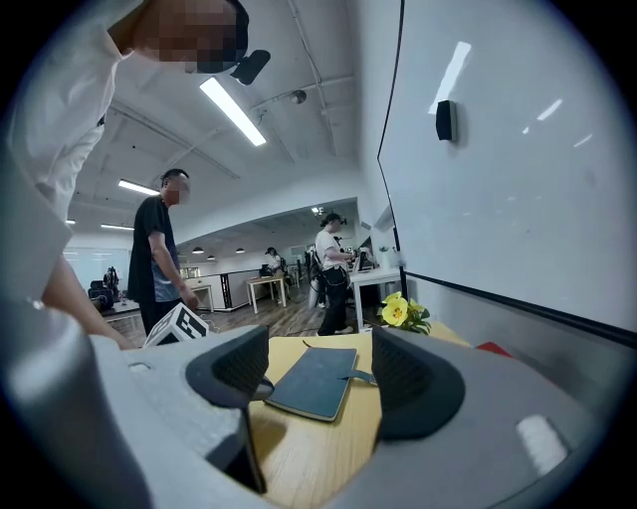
Q: Give the depth of the notebook near (313, 383) relative to the camera. Use meters.
A: 0.25 meters
Q: what depth is pixel (283, 231) at
Use meters.
A: 4.76 meters
Q: How far is pixel (241, 315) away from the notebook near (313, 383) (meters)?
A: 3.57 meters
